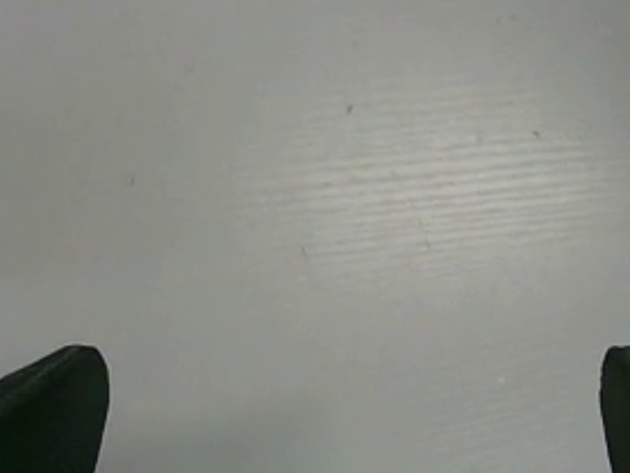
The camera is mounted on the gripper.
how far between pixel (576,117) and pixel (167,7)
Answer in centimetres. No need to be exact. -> about 16 cm
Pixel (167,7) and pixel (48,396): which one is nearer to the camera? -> pixel (48,396)
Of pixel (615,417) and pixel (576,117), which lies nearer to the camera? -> pixel (615,417)
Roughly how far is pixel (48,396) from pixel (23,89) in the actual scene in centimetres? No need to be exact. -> about 22 cm
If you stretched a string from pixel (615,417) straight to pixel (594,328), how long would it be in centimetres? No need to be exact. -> about 22 cm
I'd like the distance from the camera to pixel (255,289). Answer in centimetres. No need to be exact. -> about 33 cm
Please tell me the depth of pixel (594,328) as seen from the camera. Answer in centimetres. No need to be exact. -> about 35 cm
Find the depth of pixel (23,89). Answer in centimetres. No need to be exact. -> about 32 cm
